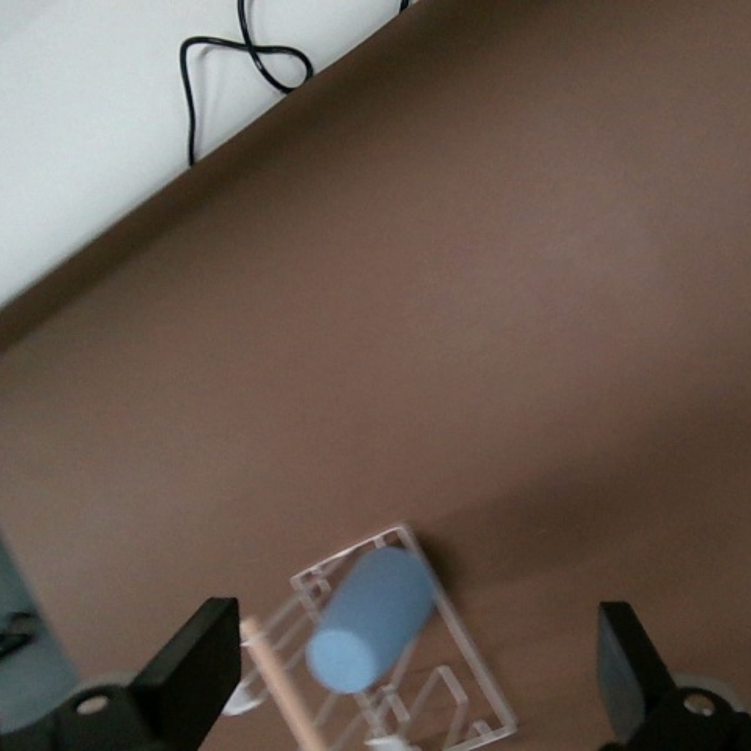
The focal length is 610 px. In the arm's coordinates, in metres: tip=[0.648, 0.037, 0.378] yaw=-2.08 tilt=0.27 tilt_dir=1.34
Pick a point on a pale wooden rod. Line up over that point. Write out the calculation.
Pale wooden rod: at (288, 703)
Where the gripper would land: (560, 385)
Offset right in the picture ≈ -0.174 m
Offset up in the picture ≈ -0.208 m
Picture right, in the arm's axes = (cos(yaw), sin(yaw)) = (cos(-2.08), sin(-2.08)) = (-0.487, -0.873)
Picture up, in the arm's axes = (-sin(yaw), cos(yaw)) = (0.873, -0.487)
Move = offset right × picture right + offset up × picture up = -0.174 × (-0.487, -0.873) + (-0.208) × (0.873, -0.487) = (-0.097, 0.253) m
Goal = tip + move = (0.648, 0.037) + (-0.097, 0.253) = (0.551, 0.290) m
Length of the move = √((-0.097)² + 0.253²) = 0.271 m
Lined up before moving (within 0.02 m)? 0.271 ≥ 0.02, so no
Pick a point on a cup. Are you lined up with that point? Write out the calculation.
Cup: at (370, 618)
Where the gripper would land: (560, 385)
Offset right in the picture ≈ -0.130 m
Offset up in the picture ≈ -0.164 m
Picture right, in the arm's axes = (cos(yaw), sin(yaw)) = (cos(-2.08), sin(-2.08)) = (-0.487, -0.873)
Picture up, in the arm's axes = (-sin(yaw), cos(yaw)) = (0.873, -0.487)
Move = offset right × picture right + offset up × picture up = -0.130 × (-0.487, -0.873) + (-0.164) × (0.873, -0.487) = (-0.080, 0.193) m
Goal = tip + move = (0.648, 0.037) + (-0.080, 0.193) = (0.568, 0.230) m
Length of the move = √((-0.080)² + 0.193²) = 0.209 m
Lined up (within 0.02 m)? 0.209 ≥ 0.02, so no
